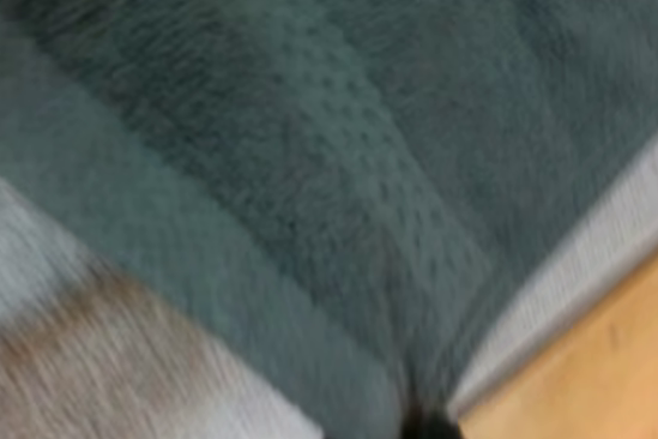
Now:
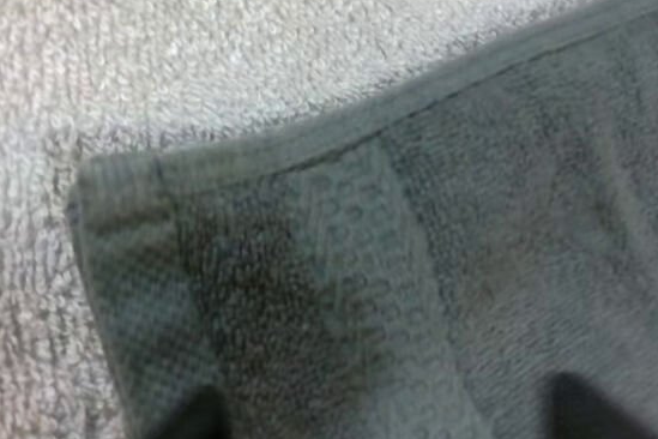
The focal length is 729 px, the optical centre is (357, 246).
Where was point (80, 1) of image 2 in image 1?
out of view
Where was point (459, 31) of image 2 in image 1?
out of view
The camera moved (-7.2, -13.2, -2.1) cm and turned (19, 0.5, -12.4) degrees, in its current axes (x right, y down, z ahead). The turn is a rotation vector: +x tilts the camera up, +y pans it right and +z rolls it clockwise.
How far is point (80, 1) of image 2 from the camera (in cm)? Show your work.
Same point in image 1: out of view, so can't triangulate
Depth ≈ 14.6 cm
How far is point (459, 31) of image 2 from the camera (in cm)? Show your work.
Same point in image 1: out of view, so can't triangulate
Depth ≈ 18.9 cm
